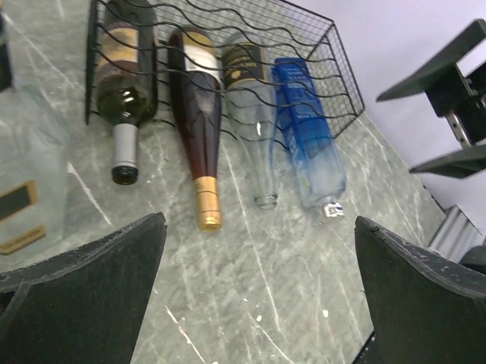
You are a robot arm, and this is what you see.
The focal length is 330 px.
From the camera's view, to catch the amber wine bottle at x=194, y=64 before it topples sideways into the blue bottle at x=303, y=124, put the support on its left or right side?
right
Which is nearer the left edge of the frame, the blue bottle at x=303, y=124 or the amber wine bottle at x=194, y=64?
the amber wine bottle
